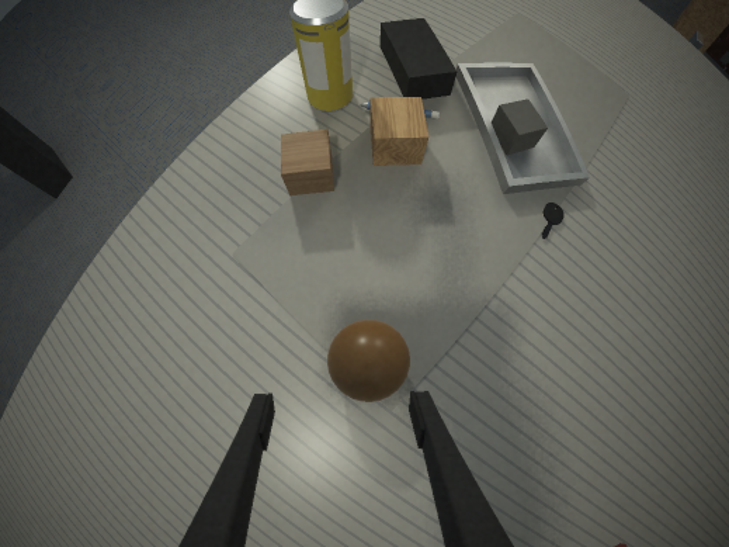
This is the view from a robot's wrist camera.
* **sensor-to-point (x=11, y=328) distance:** 38.8 in
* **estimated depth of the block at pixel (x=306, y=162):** 12.5 in
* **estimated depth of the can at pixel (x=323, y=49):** 11.4 in
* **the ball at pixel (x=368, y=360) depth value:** 10.1 in
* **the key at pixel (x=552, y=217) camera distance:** 13.9 in
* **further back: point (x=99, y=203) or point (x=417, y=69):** point (x=99, y=203)
